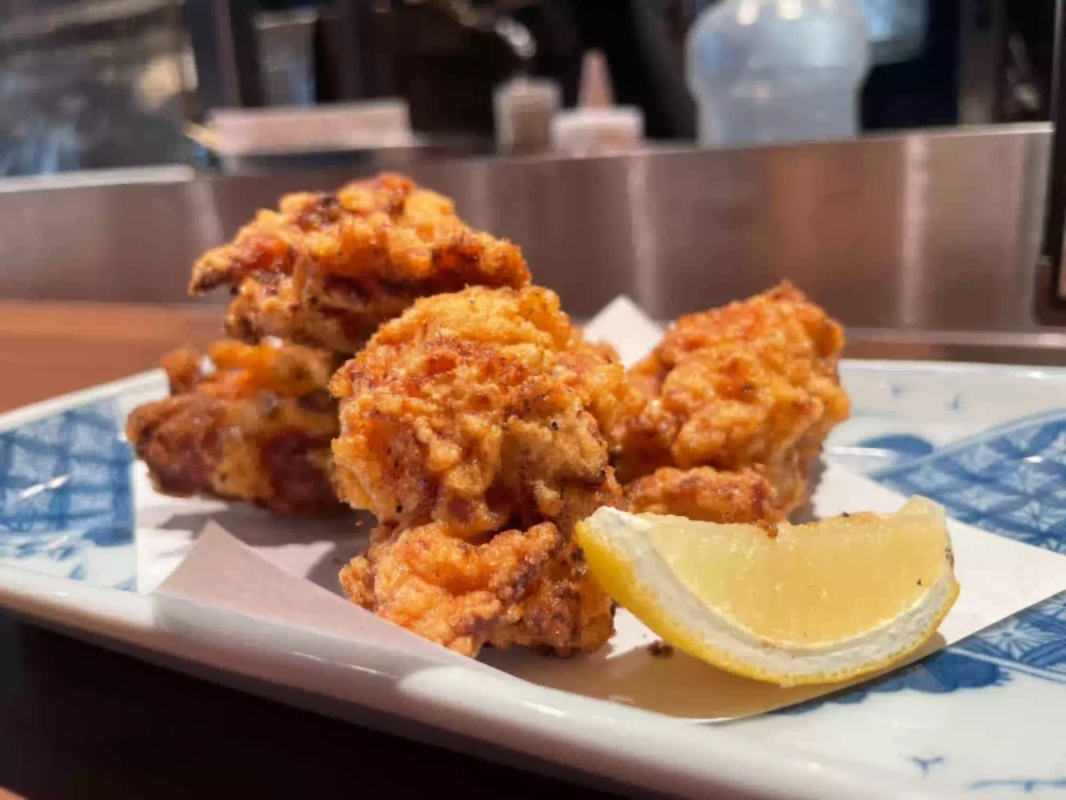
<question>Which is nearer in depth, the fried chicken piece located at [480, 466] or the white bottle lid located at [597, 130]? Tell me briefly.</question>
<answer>The fried chicken piece, by the look of it.</answer>
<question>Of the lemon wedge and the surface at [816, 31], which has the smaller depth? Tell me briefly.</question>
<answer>Going with the lemon wedge.</answer>
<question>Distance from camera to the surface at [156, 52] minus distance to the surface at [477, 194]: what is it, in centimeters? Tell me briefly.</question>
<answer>25.3 centimeters more distance.</answer>
